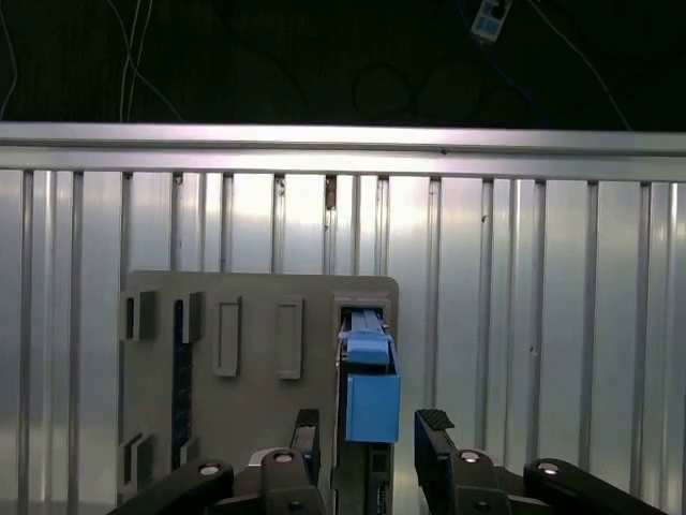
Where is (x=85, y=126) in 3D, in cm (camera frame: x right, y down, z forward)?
(-20.0, -10.8, 32.9)

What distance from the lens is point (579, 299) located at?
1.054 ft

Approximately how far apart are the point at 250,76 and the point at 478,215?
3.298 ft

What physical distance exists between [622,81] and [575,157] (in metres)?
1.070

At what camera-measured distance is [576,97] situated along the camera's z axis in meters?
1.125

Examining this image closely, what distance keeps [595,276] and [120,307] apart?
35.1cm

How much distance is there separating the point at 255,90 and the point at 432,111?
1.569 feet

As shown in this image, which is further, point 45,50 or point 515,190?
point 45,50

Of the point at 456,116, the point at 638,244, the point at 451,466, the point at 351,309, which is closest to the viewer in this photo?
the point at 451,466

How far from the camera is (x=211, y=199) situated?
1.076 feet

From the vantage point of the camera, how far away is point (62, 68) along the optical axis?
1164mm

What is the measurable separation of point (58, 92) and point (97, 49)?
160 mm

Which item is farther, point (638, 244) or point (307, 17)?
point (307, 17)

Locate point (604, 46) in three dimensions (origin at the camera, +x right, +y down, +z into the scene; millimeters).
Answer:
(703, -580, 1123)

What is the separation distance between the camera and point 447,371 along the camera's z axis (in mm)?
323

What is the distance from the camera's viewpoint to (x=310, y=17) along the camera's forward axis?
1134mm

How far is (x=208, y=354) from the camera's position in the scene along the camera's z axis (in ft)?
1.049

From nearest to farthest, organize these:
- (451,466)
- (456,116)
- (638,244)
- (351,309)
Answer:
(451,466)
(351,309)
(638,244)
(456,116)

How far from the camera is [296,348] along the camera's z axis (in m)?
0.308

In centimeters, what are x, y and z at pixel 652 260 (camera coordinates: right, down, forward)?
(23.7, -0.3, 32.0)

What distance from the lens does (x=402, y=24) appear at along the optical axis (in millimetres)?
1127

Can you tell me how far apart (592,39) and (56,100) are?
146.9 centimetres

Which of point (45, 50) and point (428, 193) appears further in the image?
point (45, 50)
